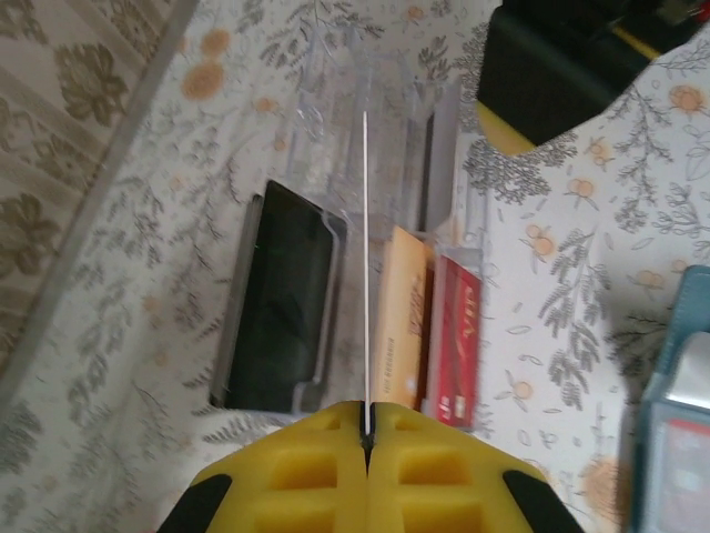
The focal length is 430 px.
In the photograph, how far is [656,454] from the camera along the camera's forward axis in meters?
0.21

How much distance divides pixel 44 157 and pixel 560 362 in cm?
39.8

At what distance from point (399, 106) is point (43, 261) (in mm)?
313

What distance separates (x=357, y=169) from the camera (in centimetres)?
31.2

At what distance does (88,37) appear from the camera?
1.138ft

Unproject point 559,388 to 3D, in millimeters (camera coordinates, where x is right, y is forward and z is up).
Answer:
(115, 246, -69)

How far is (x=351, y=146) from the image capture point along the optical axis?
319 mm

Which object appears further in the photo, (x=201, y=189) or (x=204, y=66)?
(x=204, y=66)

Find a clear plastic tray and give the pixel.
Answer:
(322, 122)

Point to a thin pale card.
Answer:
[364, 255]

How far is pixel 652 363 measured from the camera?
0.24 meters

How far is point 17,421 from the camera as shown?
0.30 metres

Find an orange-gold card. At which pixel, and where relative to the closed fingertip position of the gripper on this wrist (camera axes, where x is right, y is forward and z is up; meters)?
[399, 322], offset (0.018, 0.110, 0.008)

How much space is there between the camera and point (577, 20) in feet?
0.52

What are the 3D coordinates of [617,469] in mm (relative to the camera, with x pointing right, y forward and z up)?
(138, 228, -108)

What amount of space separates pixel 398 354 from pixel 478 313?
0.07m

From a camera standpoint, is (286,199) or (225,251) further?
(225,251)

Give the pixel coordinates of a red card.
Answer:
(455, 344)

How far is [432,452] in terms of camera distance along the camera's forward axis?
71 mm

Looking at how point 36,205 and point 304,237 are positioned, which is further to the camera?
point 36,205

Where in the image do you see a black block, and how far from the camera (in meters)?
[277,300], 0.176 meters

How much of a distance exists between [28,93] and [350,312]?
0.935 ft
